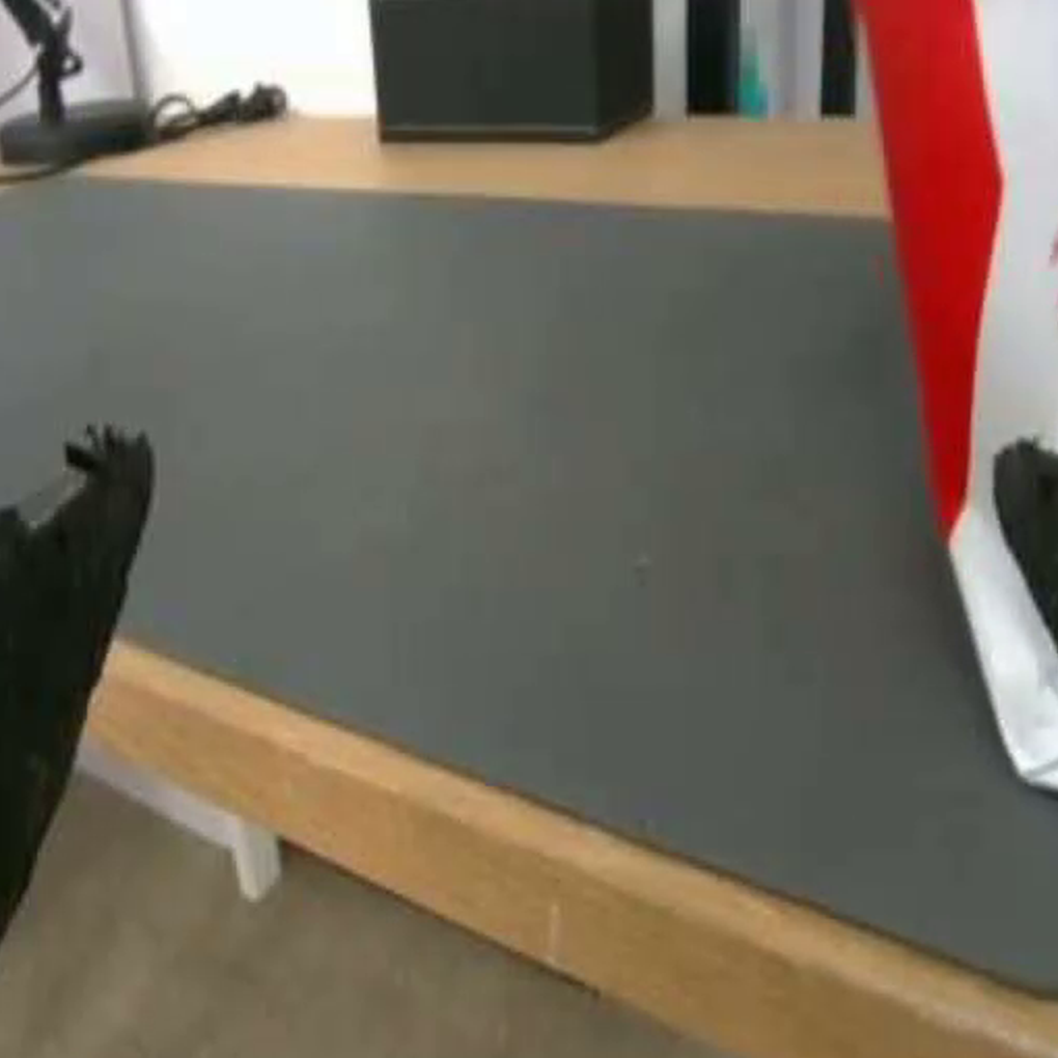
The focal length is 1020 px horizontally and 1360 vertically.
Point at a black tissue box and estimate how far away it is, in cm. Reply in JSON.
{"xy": [536, 52], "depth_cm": 77.3}
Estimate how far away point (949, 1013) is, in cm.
18.7
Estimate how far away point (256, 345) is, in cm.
48.3
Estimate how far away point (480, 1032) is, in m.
1.178
